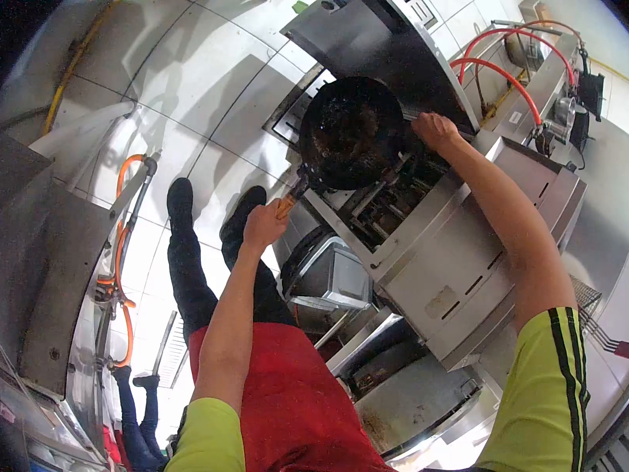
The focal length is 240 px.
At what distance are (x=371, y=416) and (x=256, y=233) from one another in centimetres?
69.8

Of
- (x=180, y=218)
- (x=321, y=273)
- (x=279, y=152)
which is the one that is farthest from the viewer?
(x=279, y=152)

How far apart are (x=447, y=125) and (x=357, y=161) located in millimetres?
338

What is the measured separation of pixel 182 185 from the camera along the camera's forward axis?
854 millimetres

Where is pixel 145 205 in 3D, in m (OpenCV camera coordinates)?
(-0.729, -0.146, 0.844)

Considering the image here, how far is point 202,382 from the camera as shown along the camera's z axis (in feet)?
0.821

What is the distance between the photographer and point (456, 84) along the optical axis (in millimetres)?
315

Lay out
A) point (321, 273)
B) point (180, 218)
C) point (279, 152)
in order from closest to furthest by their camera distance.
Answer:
point (321, 273) < point (180, 218) < point (279, 152)

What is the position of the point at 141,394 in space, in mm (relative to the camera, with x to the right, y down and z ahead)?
(-1600, 1349, 1383)

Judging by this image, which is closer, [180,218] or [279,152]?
[180,218]

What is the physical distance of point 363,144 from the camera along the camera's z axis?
25.33 inches

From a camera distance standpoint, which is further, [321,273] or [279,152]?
[279,152]

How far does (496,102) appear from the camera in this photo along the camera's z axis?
111.3 centimetres

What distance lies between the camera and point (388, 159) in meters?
0.667

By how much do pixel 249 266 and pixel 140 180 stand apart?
45.1 centimetres

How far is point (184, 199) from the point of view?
84.6 centimetres

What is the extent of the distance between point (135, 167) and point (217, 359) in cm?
88.0

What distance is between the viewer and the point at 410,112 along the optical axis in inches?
22.77

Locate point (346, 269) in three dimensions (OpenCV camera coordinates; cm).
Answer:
(9.7, 10.2, 73.1)

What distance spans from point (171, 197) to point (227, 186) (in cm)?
24.3

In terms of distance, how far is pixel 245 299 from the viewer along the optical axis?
1.294 feet

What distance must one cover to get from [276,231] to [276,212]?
43 millimetres
